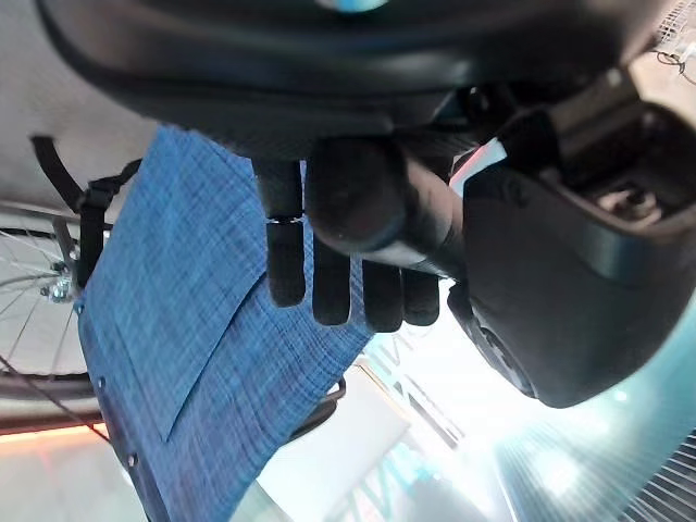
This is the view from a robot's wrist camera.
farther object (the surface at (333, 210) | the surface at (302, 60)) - The surface at (333, 210)
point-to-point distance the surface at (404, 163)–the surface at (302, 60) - 25 mm
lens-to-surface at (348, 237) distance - 66 mm
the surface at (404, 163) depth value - 63 mm
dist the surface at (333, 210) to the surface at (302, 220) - 79 mm
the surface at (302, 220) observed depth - 142 mm
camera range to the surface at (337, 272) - 137 mm
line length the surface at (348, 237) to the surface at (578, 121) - 41 mm
